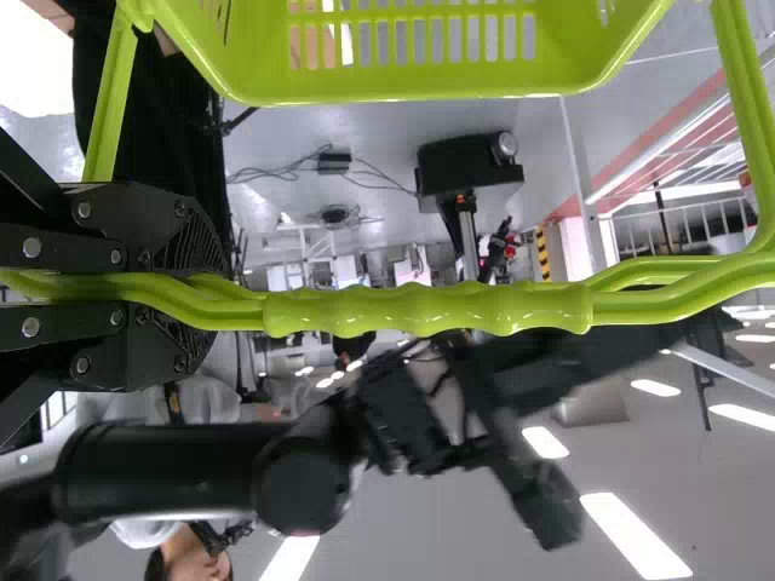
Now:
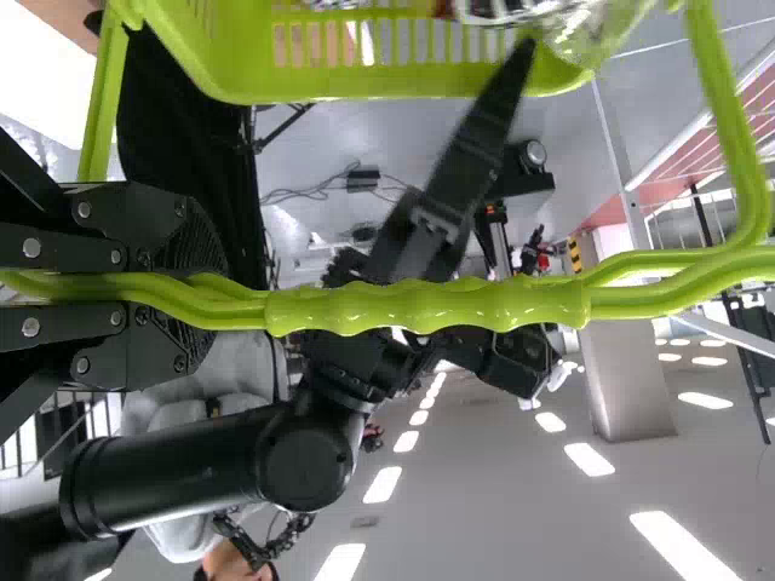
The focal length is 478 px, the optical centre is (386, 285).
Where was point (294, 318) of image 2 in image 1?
moved
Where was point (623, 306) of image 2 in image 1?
moved
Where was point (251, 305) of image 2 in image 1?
moved
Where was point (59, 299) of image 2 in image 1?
on the gripper
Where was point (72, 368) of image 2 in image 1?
on the gripper
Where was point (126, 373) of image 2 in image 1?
on the gripper
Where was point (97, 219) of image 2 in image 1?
on the gripper
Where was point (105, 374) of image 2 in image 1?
on the gripper
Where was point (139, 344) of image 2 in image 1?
on the gripper
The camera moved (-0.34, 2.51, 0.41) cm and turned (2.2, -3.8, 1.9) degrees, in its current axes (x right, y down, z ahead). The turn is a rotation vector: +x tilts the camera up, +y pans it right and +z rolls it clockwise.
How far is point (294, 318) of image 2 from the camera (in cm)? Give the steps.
Same point in image 1: it moved, so can't triangulate
Depth by eye ~ 15.2 cm
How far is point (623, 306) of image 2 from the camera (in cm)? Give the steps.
Same point in image 1: it moved, so can't triangulate
Depth by eye ~ 14.1 cm
